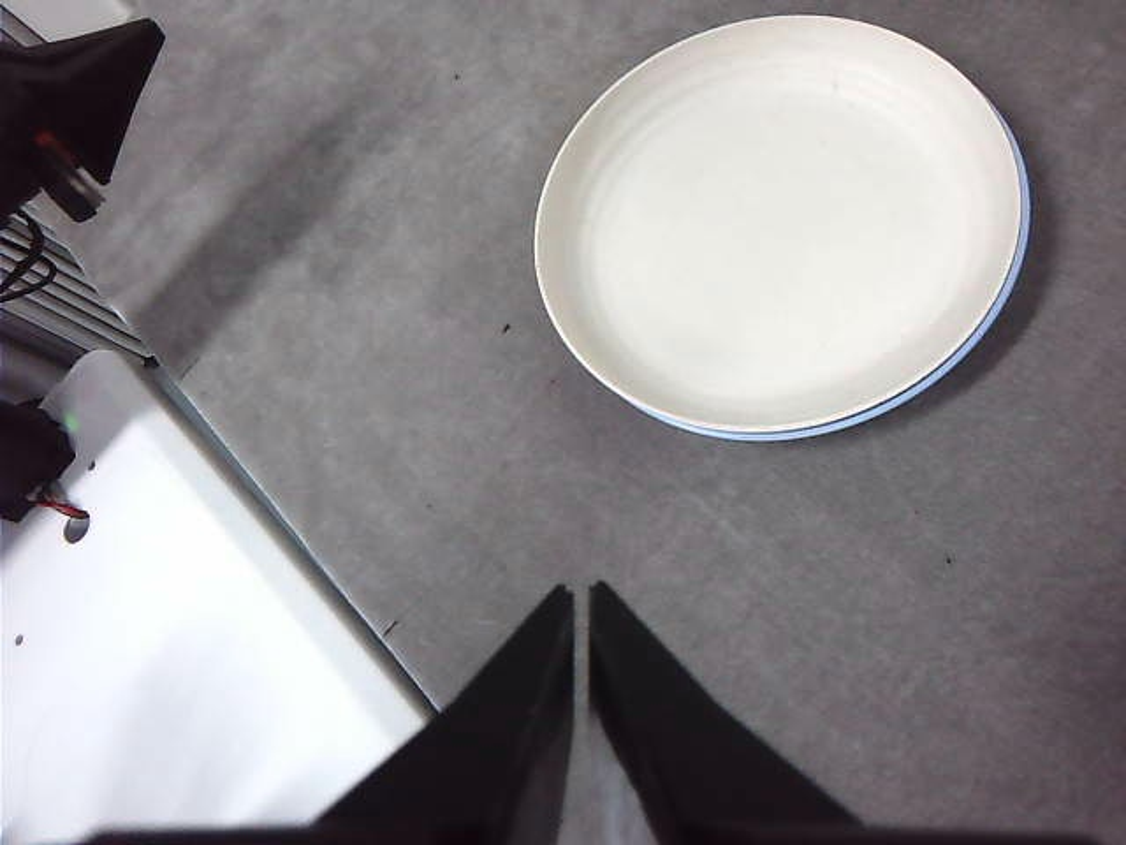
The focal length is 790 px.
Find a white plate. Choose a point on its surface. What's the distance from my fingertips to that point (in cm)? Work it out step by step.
Where the fingertips would meet: at (583, 610), depth ≈ 12.3 cm
White plate: at (783, 219), depth ≈ 36.8 cm
Forward = object depth - fingertip depth = 36.8 - 12.3 = 24.5 cm
Right of the fingertips ≈ 9.5 cm
Down from the fingertips ≈ -12.3 cm
Straight-line distance = √(forward² + right² + down²) = √(24.5² + 9.5² + (-12.3)²) = 29.0 cm
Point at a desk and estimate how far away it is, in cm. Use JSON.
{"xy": [738, 581], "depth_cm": 32.7}
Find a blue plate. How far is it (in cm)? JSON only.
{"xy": [1003, 289], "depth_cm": 30.1}
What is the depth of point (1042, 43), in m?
0.363
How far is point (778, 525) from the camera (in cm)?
32.8
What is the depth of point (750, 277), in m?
0.364
